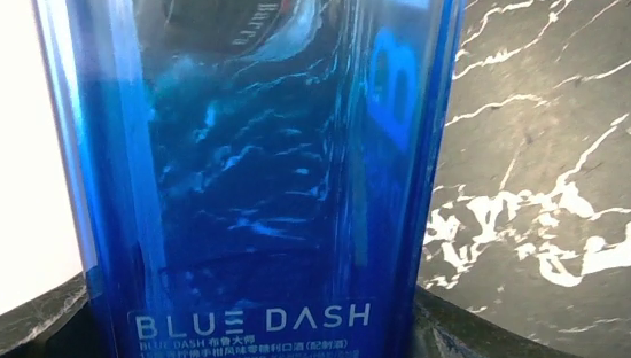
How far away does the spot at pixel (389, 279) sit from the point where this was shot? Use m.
0.095 m
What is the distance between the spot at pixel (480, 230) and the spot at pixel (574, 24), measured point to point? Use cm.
12.2 cm
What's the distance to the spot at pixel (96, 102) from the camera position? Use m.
0.073 m
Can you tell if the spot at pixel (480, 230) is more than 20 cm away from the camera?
yep
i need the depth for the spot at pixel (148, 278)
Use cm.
8.4 cm
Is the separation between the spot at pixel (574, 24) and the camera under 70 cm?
yep
